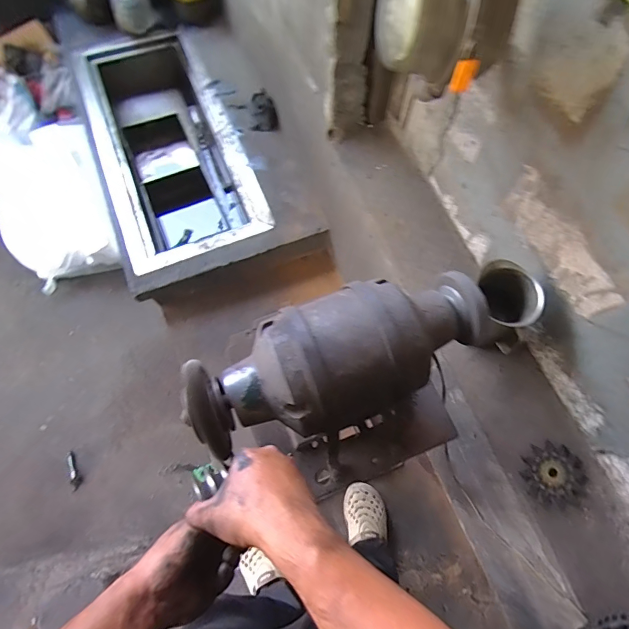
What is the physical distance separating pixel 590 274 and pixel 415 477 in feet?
2.886

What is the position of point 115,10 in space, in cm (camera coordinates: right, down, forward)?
(-83.3, -127.4, 167.0)

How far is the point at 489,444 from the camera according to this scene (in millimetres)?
891

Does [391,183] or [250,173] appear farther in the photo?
[250,173]

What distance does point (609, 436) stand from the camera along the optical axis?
78.5 cm

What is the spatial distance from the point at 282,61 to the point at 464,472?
1.319 meters

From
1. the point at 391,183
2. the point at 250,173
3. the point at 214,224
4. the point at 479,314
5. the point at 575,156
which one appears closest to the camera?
the point at 479,314

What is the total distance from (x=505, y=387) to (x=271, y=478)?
0.679 metres

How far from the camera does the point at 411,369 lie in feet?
1.541

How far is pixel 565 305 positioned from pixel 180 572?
0.782 metres

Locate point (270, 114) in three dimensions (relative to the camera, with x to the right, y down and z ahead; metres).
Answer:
(-0.178, -0.809, 1.614)

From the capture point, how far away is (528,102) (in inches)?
27.36

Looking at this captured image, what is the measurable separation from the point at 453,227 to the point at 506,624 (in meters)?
1.148

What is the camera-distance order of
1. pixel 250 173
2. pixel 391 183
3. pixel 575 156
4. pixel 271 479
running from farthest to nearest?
pixel 250 173, pixel 391 183, pixel 575 156, pixel 271 479

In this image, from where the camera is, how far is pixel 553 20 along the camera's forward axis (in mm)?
601

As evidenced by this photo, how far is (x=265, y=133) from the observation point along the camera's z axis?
1.568 m

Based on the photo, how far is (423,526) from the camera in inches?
49.79

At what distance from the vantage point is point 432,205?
105.4 centimetres

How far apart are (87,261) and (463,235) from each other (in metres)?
1.948

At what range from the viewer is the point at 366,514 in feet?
3.954

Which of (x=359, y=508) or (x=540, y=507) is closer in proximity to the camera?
(x=540, y=507)

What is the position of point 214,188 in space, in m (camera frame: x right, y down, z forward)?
(-0.429, -0.539, 1.702)

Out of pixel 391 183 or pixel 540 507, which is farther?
pixel 391 183
